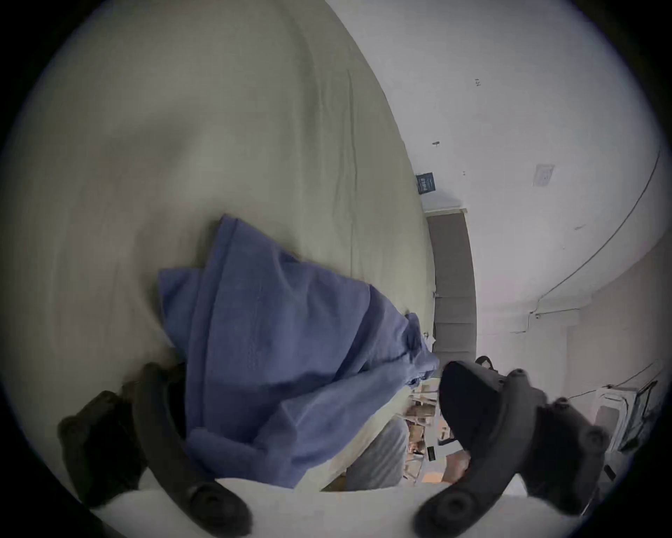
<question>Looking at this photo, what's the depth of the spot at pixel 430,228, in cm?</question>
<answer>The spot at pixel 430,228 sits about 128.6 centimeters away.</answer>
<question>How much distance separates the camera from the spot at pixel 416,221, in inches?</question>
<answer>29.5 inches.</answer>
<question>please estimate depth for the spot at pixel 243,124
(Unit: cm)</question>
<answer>The camera is 9.6 centimeters from the spot at pixel 243,124.</answer>
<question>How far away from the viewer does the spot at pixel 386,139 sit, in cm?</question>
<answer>Maybe 46.1 centimeters.</answer>
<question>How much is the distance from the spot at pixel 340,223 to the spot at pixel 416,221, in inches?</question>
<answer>25.7 inches or so.</answer>
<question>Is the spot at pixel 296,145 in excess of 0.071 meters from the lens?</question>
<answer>Yes.</answer>
